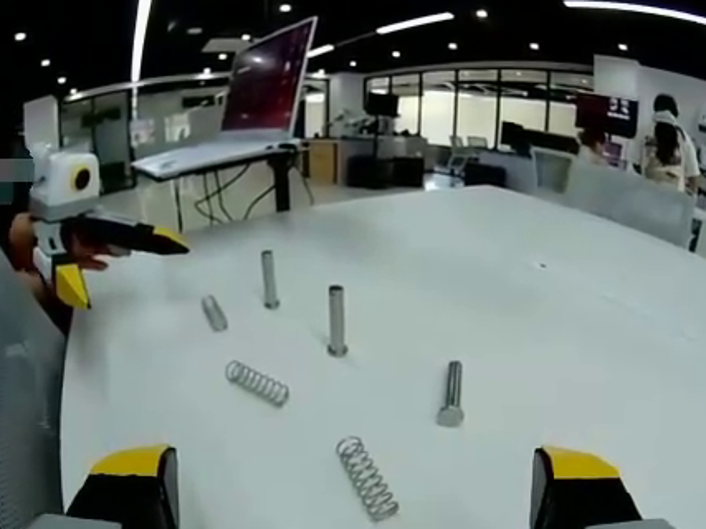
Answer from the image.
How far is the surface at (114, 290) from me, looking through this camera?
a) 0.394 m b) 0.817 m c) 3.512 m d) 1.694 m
a)

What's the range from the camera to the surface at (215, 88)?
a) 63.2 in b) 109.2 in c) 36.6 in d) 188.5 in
d)

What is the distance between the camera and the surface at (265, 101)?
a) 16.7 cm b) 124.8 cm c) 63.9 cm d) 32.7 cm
c)

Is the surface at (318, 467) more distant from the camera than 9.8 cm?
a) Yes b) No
a)

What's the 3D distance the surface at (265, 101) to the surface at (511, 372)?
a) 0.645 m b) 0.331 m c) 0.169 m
a)

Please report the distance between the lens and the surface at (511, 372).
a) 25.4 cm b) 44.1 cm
a)

